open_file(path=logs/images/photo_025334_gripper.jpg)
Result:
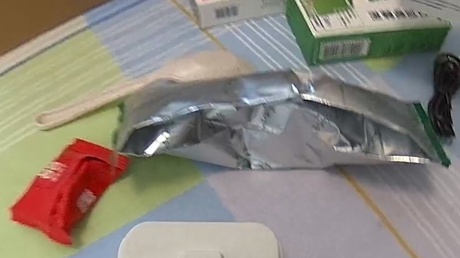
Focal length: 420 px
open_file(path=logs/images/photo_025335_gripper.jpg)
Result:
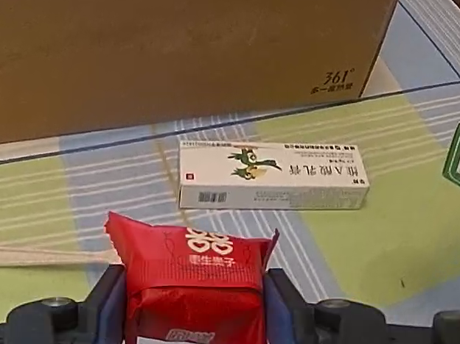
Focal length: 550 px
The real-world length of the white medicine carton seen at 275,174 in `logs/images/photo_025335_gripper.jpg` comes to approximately 5.0 inches.
